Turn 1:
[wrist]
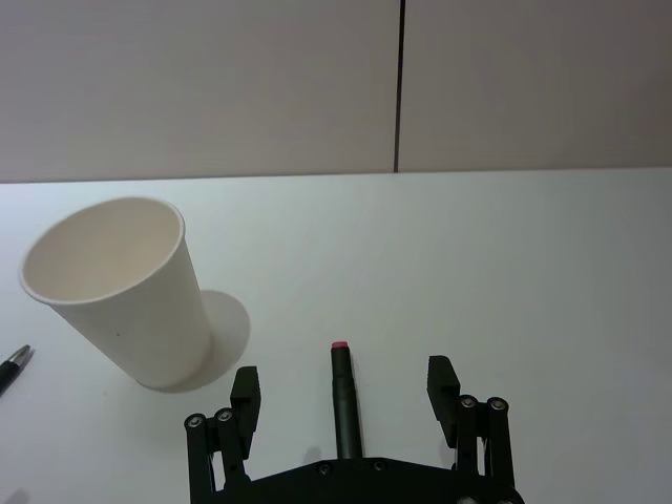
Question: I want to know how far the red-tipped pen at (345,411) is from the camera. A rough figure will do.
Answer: roughly 26 cm

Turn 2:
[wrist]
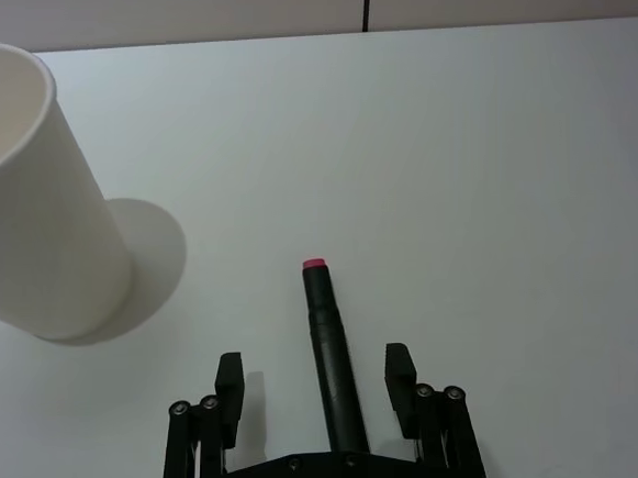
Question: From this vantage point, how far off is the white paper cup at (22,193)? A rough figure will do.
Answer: roughly 14 cm

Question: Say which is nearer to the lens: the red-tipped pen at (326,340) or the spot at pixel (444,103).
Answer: the red-tipped pen at (326,340)

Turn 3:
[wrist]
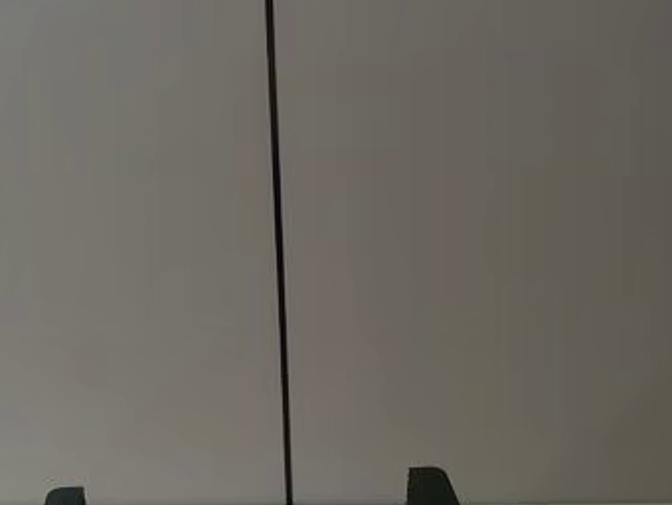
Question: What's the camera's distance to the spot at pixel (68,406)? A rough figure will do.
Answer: roughly 49 cm

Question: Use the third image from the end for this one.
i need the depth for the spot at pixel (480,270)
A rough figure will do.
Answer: roughly 36 cm

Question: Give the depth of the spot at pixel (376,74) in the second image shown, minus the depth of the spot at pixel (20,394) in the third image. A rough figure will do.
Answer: -15 cm

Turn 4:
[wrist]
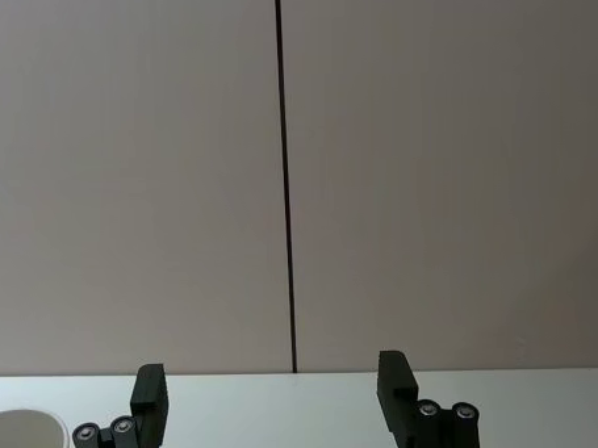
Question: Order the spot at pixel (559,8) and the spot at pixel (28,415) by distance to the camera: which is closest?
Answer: the spot at pixel (28,415)

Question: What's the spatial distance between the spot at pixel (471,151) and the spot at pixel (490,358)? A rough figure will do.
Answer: roughly 21 cm

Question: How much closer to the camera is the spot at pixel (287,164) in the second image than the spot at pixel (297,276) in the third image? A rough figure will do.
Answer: 18 cm

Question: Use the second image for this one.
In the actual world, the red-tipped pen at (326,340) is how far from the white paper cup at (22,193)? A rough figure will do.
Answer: roughly 13 cm

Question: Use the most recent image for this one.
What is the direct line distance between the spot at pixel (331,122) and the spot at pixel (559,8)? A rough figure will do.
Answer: roughly 18 cm

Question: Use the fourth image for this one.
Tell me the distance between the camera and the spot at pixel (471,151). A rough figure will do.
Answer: roughly 44 cm

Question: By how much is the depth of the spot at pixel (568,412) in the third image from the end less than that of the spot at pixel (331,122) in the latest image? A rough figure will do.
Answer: 23 cm

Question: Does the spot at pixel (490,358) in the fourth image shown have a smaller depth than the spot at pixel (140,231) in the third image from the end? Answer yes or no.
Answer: no

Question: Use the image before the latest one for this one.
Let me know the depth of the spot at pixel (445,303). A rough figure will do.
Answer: roughly 47 cm

